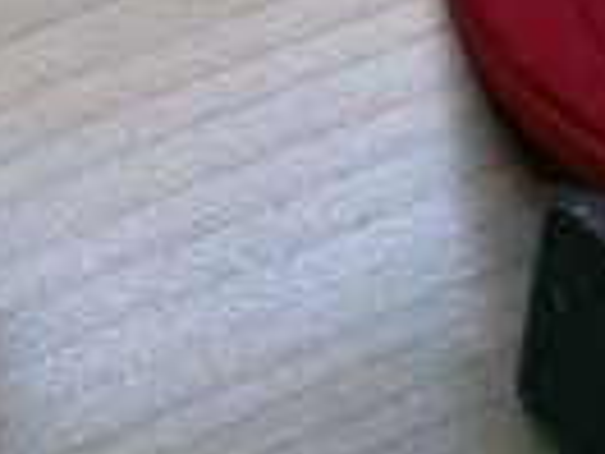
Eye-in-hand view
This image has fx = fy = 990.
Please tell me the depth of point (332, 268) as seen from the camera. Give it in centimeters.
11.6cm.
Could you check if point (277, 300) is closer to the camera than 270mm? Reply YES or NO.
YES.
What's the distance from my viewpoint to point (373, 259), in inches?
4.6in.
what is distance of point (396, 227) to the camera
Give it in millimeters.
119mm.
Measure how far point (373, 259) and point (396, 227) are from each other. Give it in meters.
0.005m.
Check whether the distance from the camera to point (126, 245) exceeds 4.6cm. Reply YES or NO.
YES.
